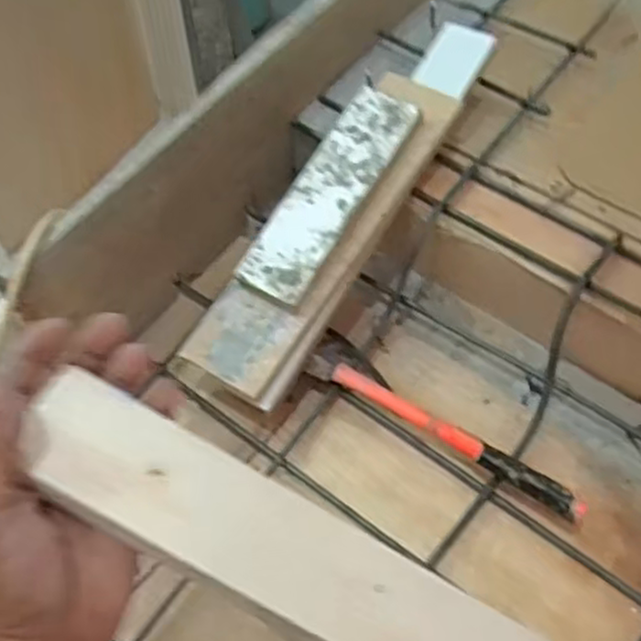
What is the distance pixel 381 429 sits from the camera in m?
0.64

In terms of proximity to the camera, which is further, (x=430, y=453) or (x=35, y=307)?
(x=430, y=453)

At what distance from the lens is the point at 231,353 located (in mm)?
599

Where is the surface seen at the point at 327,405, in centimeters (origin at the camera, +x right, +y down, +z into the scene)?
(0.6, 7.5, 64.2)

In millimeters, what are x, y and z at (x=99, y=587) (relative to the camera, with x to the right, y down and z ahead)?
(-94, 113, 306)

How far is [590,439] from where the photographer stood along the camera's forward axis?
0.64 meters

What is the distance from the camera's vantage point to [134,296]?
65.6 centimetres

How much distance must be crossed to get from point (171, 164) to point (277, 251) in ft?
0.37

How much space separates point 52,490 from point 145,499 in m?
0.04

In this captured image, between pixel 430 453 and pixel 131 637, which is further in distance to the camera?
pixel 430 453

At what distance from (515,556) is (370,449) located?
0.478ft

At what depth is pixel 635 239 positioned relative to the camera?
62.5 cm

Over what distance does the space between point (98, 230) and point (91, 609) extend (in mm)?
339

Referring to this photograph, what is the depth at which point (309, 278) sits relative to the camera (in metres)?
0.59

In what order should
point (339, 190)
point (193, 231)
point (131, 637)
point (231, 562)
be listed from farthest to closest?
1. point (193, 231)
2. point (339, 190)
3. point (131, 637)
4. point (231, 562)

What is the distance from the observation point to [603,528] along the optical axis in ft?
1.92

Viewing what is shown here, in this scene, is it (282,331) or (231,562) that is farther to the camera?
(282,331)

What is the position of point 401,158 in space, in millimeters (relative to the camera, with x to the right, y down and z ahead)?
(70, -139, 631)

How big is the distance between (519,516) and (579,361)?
6.28 inches

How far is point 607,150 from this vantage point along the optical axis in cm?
77.4

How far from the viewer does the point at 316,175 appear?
0.63 m

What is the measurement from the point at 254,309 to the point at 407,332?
164 mm

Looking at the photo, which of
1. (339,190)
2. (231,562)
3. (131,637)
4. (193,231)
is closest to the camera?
(231,562)
